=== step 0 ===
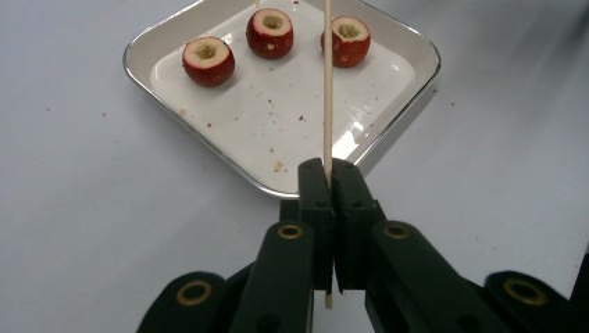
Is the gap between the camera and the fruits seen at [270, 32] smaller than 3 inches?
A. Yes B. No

B. No

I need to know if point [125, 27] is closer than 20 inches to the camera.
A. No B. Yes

B. Yes

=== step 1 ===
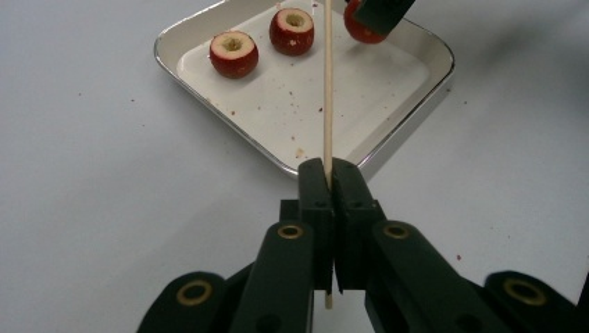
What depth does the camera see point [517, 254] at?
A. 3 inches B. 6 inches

B. 6 inches

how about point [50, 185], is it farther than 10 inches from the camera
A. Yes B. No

B. No

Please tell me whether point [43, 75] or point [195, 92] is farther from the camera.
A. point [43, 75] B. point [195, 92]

A. point [43, 75]

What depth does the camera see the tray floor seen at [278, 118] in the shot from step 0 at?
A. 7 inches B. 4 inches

A. 7 inches

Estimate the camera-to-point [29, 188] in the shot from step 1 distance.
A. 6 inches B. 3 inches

A. 6 inches

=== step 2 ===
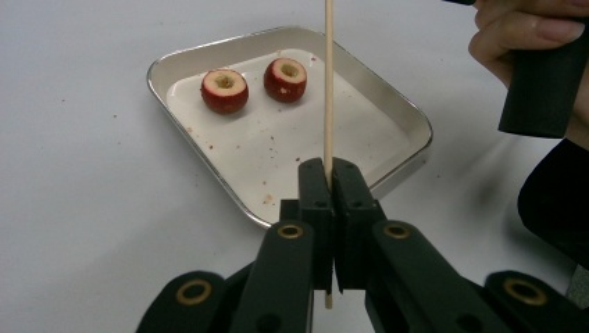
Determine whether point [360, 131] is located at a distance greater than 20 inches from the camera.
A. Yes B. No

B. No

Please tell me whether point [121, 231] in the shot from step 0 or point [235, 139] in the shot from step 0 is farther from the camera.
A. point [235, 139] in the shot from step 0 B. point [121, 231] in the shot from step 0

A. point [235, 139] in the shot from step 0

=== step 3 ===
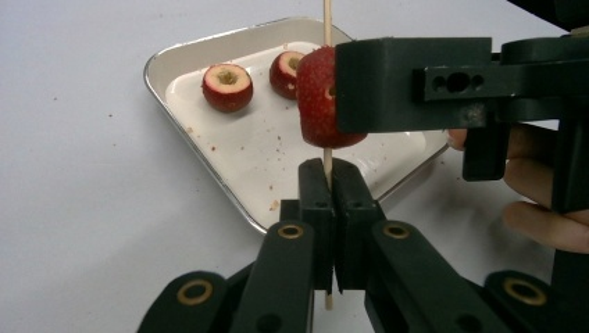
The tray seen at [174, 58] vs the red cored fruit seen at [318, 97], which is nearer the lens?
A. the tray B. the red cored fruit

B. the red cored fruit

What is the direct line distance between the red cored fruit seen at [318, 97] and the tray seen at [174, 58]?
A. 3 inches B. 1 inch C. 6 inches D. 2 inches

C. 6 inches

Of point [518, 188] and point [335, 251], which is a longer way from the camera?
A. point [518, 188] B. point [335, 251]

A. point [518, 188]

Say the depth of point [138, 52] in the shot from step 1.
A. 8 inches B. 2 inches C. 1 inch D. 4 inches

A. 8 inches

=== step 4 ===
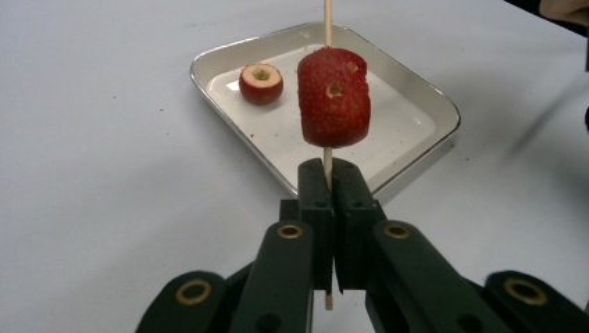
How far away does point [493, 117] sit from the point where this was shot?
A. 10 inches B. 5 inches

A. 10 inches

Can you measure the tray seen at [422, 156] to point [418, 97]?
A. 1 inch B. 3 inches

B. 3 inches

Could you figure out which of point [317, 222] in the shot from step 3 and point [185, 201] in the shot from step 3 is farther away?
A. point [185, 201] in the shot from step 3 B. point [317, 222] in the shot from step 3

A. point [185, 201] in the shot from step 3

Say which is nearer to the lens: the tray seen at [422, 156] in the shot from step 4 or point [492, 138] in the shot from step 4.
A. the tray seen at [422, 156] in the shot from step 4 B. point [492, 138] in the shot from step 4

A. the tray seen at [422, 156] in the shot from step 4

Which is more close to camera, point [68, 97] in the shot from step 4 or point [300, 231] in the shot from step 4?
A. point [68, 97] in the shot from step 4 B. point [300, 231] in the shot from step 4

B. point [300, 231] in the shot from step 4

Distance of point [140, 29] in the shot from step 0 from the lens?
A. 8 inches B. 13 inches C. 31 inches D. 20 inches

A. 8 inches

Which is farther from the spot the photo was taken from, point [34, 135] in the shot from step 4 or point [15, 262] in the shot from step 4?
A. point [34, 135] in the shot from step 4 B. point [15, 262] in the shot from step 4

A. point [34, 135] in the shot from step 4

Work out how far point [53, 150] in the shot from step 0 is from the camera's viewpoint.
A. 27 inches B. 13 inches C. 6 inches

C. 6 inches

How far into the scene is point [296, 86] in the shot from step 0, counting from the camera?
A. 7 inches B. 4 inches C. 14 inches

A. 7 inches

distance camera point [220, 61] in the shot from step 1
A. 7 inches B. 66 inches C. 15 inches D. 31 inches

A. 7 inches

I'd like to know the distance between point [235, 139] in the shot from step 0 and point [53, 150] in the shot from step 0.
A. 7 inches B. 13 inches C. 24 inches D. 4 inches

D. 4 inches

